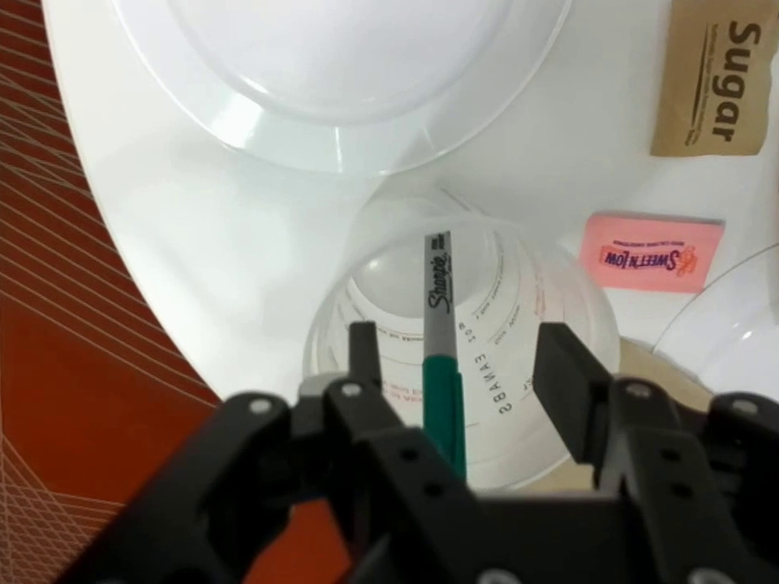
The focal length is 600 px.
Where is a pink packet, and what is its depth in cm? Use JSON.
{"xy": [643, 254], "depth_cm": 27.8}
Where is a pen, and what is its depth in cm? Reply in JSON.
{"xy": [441, 378], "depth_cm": 19.4}
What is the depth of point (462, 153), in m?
0.261
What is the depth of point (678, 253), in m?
0.278
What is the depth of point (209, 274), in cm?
28.1
